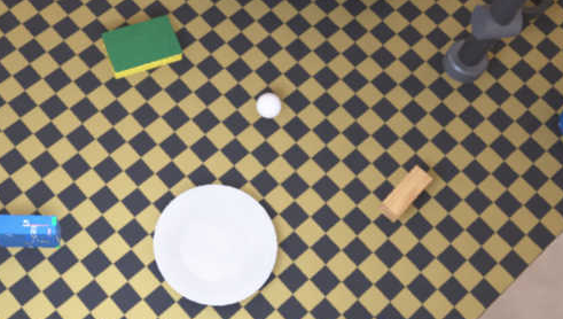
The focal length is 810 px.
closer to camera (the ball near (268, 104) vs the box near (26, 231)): The box.
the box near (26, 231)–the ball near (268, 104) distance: 0.4 metres.
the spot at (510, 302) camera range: 2.0 metres.
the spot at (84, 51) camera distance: 1.3 metres.
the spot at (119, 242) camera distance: 1.2 metres.
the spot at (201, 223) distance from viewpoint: 1.2 metres.
